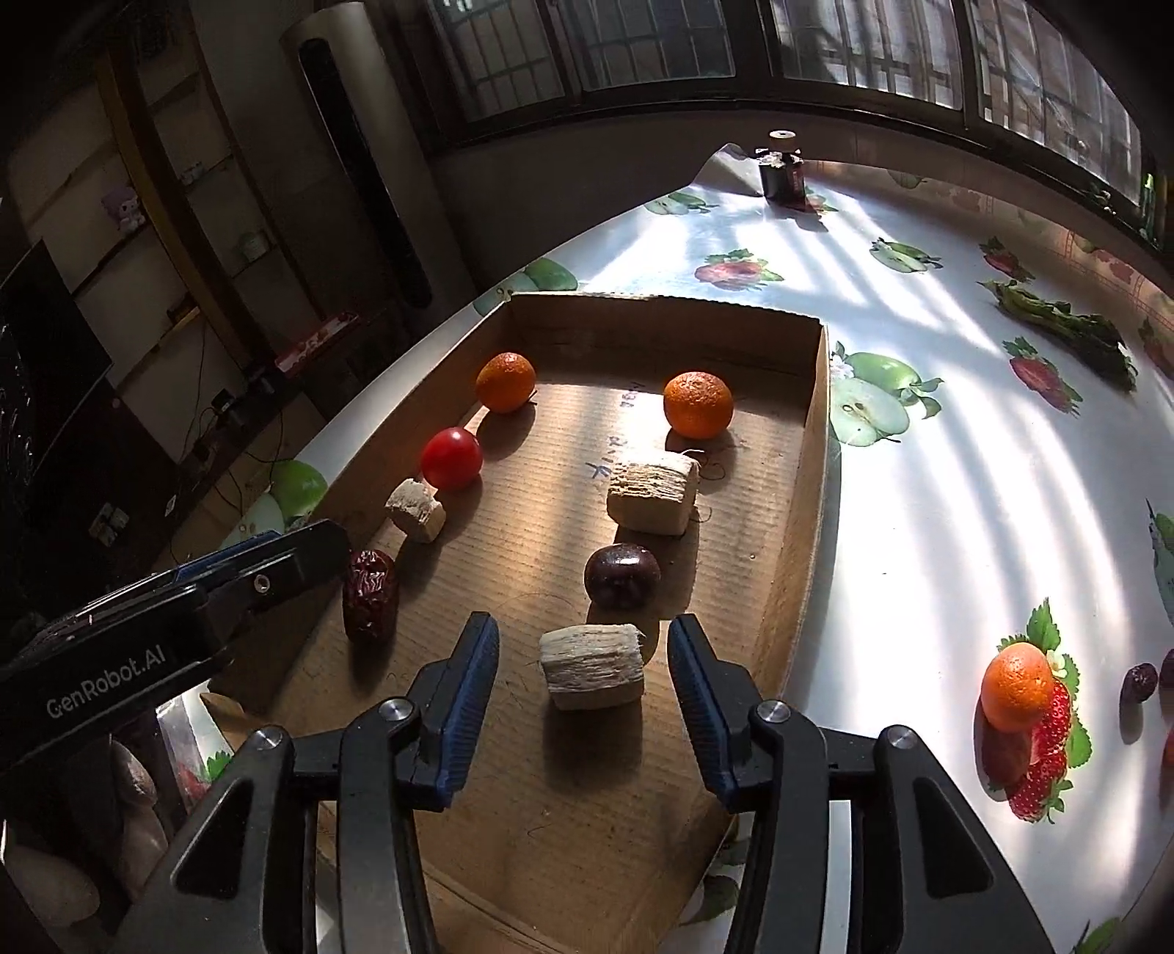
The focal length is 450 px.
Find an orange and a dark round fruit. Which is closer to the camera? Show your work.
Orange: pixel (698, 406), depth ≈ 19.3 cm
Dark round fruit: pixel (622, 577), depth ≈ 15.3 cm
Comparison: 15.3 < 19.3
Closer to the camera: dark round fruit
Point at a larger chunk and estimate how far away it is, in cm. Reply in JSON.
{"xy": [651, 492], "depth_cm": 16.2}
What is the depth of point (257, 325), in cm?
136.4
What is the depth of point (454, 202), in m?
1.59
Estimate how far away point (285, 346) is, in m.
1.48
